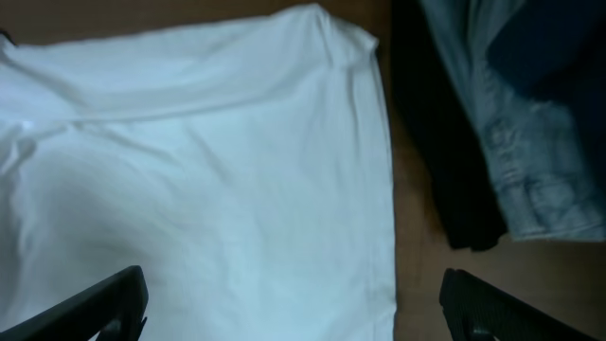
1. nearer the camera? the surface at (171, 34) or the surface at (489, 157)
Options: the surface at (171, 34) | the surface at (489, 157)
the surface at (489, 157)
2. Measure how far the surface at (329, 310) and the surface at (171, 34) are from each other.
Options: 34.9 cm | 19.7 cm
34.9 cm
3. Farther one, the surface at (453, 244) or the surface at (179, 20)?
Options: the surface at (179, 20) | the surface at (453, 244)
the surface at (179, 20)
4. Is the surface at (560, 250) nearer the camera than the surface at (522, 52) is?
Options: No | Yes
No
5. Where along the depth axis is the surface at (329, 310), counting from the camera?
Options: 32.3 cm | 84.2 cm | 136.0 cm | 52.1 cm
32.3 cm
